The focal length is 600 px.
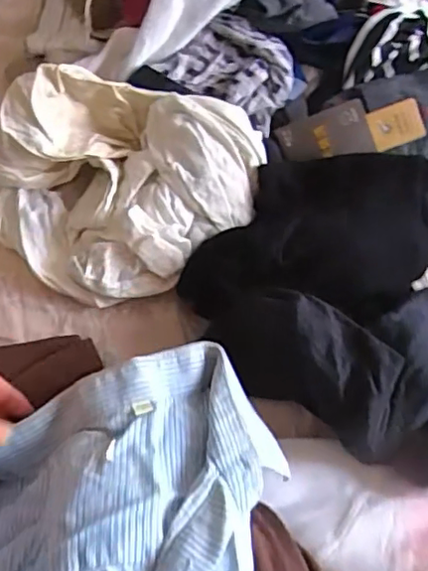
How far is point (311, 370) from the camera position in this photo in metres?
0.42

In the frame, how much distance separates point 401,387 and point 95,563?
0.23 metres

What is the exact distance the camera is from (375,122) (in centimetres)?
51.0

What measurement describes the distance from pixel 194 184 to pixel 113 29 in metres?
0.19

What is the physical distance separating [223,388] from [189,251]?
0.14m

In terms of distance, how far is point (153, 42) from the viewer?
530 millimetres

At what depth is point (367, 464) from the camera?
42.9cm

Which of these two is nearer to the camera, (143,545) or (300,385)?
(143,545)

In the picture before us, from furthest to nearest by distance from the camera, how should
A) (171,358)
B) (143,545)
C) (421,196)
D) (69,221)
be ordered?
(69,221) > (421,196) > (171,358) > (143,545)

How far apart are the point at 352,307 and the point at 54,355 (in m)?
0.24

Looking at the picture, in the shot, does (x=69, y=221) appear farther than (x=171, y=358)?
Yes

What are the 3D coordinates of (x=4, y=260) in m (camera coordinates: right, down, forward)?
(-0.182, -0.023, 0.535)

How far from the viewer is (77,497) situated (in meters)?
0.35

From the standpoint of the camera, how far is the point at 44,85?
49.3 centimetres

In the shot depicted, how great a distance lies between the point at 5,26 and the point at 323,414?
0.55 m

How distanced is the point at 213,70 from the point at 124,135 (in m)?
0.10

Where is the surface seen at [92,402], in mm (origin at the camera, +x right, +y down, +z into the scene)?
(-75, 73, 391)

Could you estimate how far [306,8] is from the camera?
534 millimetres

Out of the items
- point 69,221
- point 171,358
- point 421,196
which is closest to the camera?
point 171,358

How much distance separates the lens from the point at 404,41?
20.80 inches

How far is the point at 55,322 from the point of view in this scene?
513mm

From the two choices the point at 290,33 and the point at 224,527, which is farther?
the point at 290,33

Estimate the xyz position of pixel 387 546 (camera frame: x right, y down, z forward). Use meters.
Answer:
(0.107, 0.159, 0.376)
